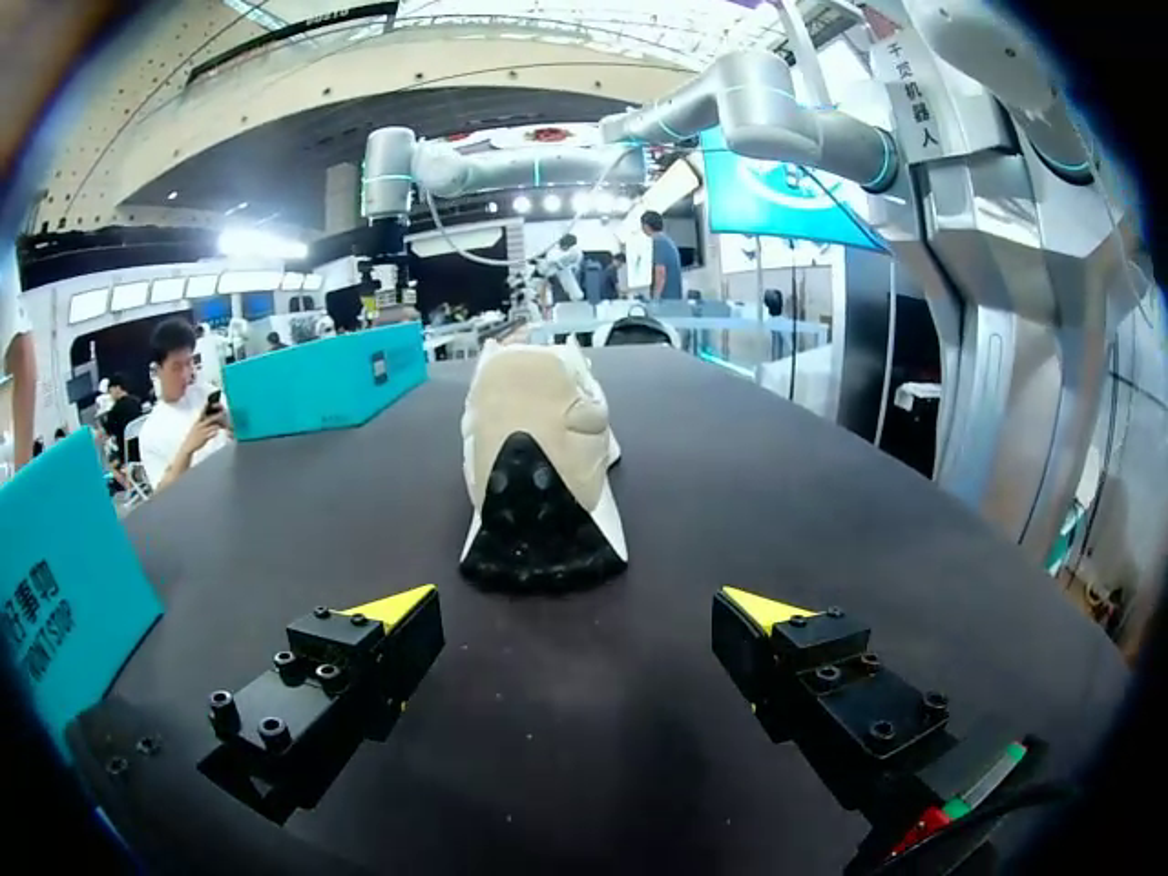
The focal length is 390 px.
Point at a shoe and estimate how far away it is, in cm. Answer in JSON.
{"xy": [535, 455], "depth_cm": 16.8}
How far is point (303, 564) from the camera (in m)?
0.207
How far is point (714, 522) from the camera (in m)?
0.245
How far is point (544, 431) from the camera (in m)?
0.174
